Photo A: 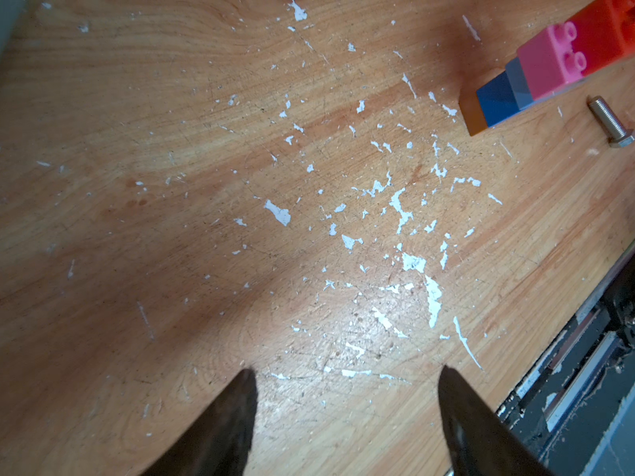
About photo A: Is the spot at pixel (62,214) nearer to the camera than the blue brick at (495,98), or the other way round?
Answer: The spot at pixel (62,214) is in front.
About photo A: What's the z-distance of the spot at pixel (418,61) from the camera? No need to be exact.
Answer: The depth is 0.22 metres.
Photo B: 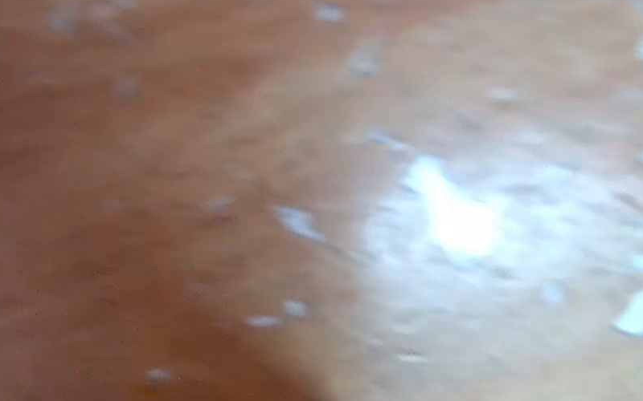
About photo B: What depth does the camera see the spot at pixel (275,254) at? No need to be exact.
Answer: Approximately 0.09 metres.
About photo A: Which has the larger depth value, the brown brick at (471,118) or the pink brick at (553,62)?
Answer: I think the brown brick.
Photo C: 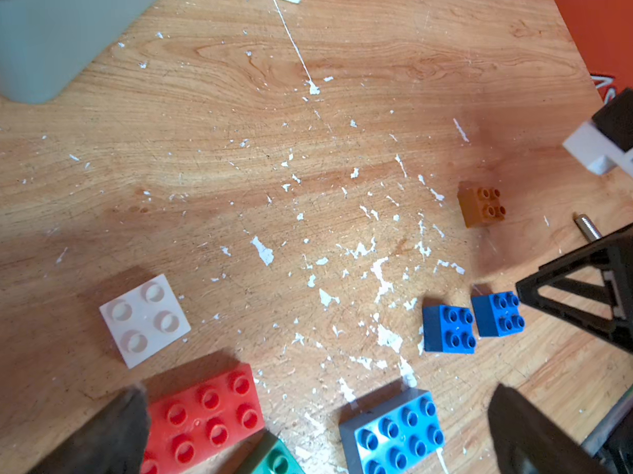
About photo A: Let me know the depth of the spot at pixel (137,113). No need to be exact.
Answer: The spot at pixel (137,113) sits about 0.17 metres away.
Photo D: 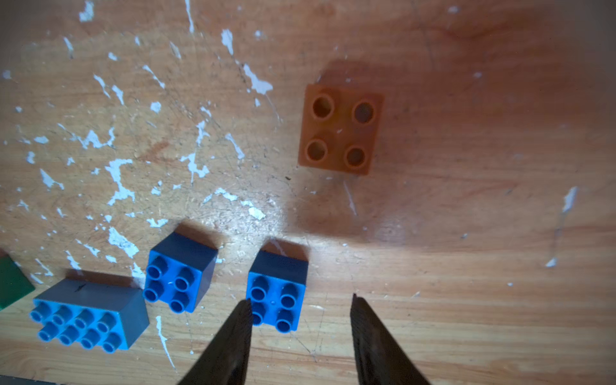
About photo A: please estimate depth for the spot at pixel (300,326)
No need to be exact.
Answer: The camera is 0.18 metres from the spot at pixel (300,326).
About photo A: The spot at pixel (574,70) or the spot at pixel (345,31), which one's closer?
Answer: The spot at pixel (574,70), by the look of it.
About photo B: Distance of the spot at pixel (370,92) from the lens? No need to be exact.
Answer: 0.08 metres or so.
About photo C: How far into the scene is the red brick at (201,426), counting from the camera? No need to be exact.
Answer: The red brick at (201,426) sits about 0.18 metres away.
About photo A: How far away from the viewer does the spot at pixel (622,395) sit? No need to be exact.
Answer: The spot at pixel (622,395) sits about 0.27 metres away.
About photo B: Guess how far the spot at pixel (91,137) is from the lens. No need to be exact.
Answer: Somewhere near 0.08 metres.
